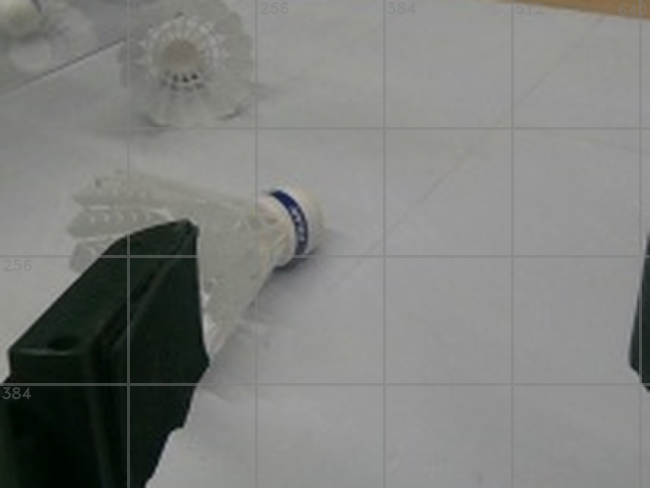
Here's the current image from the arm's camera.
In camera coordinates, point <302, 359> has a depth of 0.206 m.
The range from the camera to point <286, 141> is 0.316 m.
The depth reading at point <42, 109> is 0.371 m.
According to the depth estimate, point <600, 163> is 0.272 m from the camera.
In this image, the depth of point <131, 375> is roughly 0.076 m.
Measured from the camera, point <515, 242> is 0.239 m away.
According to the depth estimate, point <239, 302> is 0.202 m from the camera.
